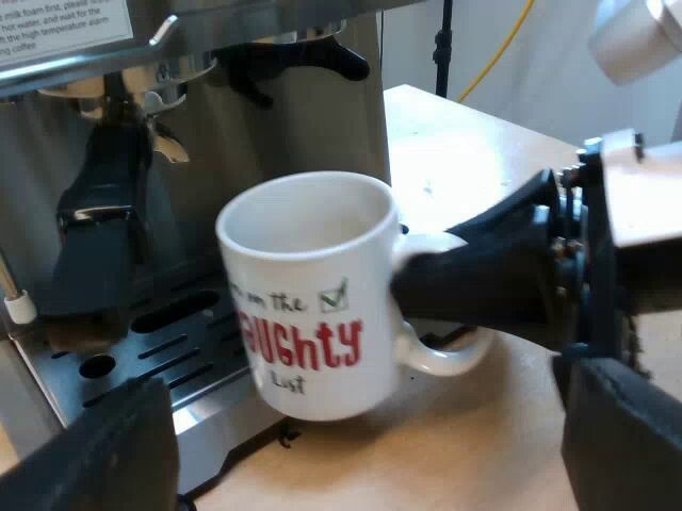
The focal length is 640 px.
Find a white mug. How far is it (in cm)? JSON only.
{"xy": [339, 362], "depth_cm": 28.7}
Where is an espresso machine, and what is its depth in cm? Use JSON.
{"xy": [145, 111], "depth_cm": 29.3}
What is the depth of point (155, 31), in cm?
24.5
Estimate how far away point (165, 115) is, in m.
0.373
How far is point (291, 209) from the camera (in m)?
0.322
